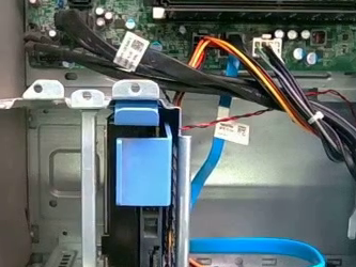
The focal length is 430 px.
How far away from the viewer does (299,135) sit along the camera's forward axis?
12.91 inches

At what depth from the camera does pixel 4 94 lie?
241 mm

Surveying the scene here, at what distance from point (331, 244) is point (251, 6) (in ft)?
0.628

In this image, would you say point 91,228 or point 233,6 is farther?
point 233,6

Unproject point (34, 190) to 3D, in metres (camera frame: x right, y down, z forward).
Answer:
(-0.107, 0.043, 0.307)

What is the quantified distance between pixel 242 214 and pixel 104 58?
16.7 cm

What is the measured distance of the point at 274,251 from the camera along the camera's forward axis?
8.19 inches

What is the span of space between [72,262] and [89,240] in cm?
13.7

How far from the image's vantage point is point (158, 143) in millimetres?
161

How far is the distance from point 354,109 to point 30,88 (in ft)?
0.809

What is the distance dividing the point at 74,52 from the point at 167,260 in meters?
0.128

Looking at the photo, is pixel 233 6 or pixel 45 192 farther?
pixel 45 192

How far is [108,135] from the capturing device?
0.530ft

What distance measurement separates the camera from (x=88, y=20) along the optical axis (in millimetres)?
273

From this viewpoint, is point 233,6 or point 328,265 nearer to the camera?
point 233,6

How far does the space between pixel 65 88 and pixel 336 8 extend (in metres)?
0.192

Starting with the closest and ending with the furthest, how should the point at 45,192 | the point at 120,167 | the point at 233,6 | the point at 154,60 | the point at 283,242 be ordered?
the point at 120,167 < the point at 283,242 < the point at 154,60 < the point at 233,6 < the point at 45,192

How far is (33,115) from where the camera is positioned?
303mm

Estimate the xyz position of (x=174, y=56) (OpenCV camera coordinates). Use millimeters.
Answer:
(-3, -52, 294)

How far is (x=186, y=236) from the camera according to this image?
175 mm

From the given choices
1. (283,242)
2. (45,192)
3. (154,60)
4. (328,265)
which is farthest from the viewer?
(328,265)

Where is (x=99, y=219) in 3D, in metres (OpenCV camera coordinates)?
(-0.031, 0.034, 0.165)

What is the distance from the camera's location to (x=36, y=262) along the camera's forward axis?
0.311 m
